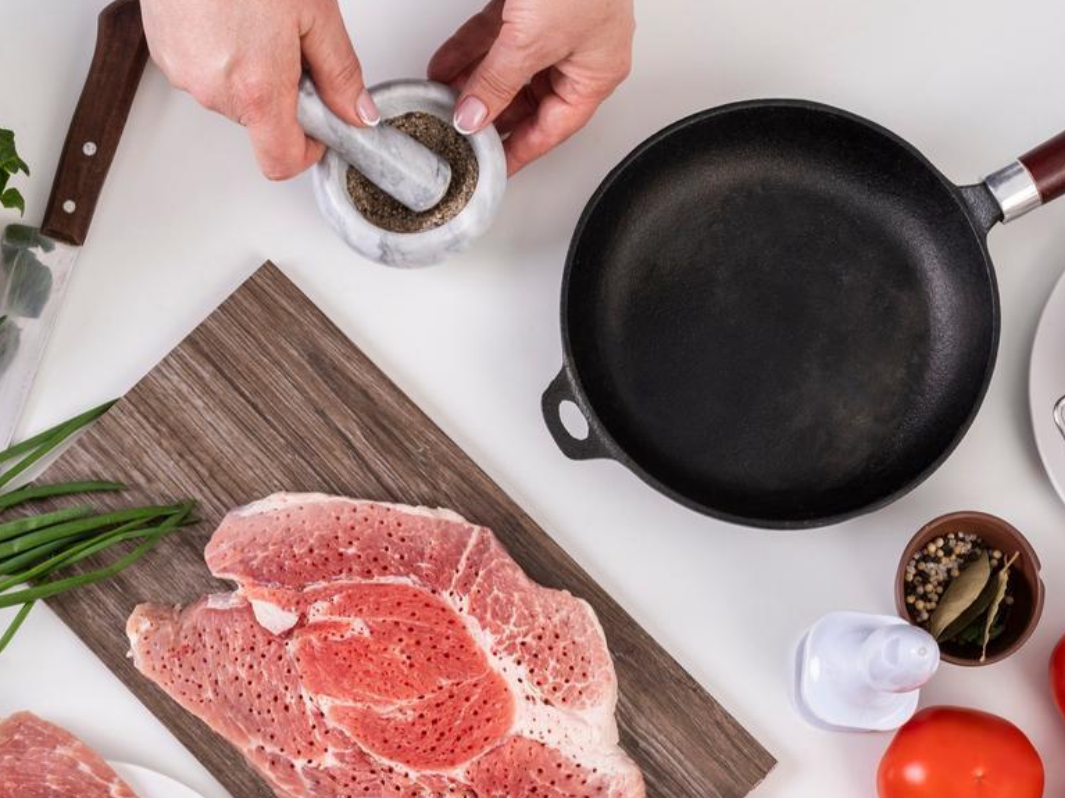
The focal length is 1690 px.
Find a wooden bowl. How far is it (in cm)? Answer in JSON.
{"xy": [1015, 582], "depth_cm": 76.4}
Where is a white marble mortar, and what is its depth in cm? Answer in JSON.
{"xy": [414, 240], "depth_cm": 75.2}
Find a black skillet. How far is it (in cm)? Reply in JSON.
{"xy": [818, 292], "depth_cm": 79.1}
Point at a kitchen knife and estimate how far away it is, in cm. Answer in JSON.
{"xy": [46, 250], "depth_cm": 79.2}
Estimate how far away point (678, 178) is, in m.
0.789
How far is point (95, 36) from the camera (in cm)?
81.0
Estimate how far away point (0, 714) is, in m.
0.791
